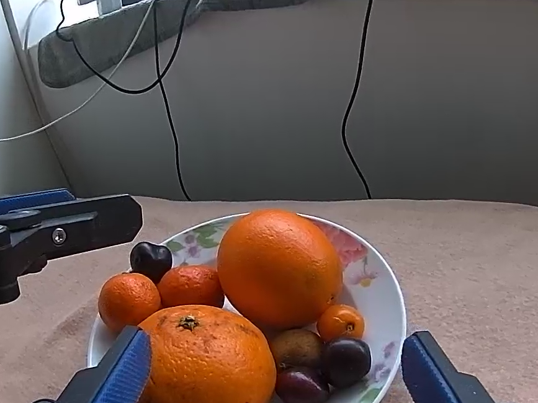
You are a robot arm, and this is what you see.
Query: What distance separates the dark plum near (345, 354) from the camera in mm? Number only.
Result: 164
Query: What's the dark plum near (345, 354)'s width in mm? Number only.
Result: 23
